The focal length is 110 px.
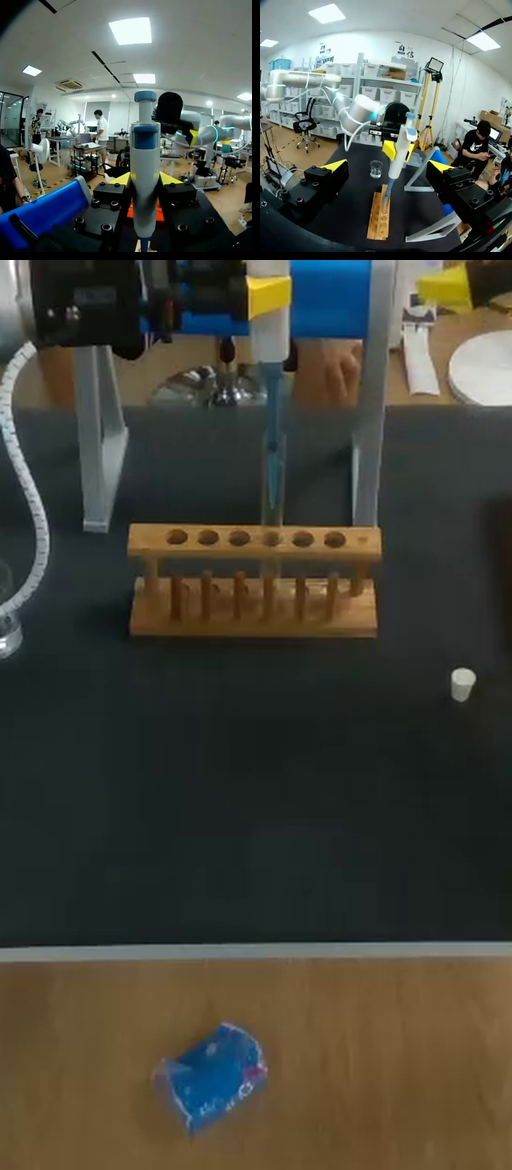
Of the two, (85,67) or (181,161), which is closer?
(85,67)

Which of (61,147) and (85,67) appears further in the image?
(61,147)

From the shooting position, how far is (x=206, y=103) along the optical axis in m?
3.88

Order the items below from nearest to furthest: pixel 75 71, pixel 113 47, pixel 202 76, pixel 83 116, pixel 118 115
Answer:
pixel 113 47, pixel 202 76, pixel 75 71, pixel 118 115, pixel 83 116

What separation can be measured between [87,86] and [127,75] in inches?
73.99

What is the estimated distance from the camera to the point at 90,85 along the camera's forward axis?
12.524 ft

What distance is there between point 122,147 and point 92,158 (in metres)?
1.62

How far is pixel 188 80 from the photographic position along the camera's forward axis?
8.486 feet

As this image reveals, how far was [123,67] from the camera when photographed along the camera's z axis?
251.0 centimetres

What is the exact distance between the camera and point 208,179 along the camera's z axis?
1505 millimetres

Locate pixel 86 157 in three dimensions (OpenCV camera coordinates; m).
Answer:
(-1.095, 0.822, 2.813)

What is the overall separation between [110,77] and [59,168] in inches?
116.23

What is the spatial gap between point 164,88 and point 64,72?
330.5 centimetres

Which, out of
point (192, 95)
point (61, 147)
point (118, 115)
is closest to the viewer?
point (192, 95)

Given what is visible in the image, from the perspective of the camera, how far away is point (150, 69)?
2457 millimetres

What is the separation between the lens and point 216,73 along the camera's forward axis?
1782mm

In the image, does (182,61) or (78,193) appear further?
(182,61)

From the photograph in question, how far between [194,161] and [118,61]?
4.27m

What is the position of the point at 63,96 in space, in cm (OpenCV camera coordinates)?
(-316.1, -144.7, 478.9)

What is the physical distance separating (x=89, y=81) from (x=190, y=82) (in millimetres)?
3217

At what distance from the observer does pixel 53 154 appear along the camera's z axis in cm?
329.2

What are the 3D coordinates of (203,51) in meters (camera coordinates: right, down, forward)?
(1.301, -1.384, 1.301)

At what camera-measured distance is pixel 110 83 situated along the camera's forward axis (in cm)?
361.0
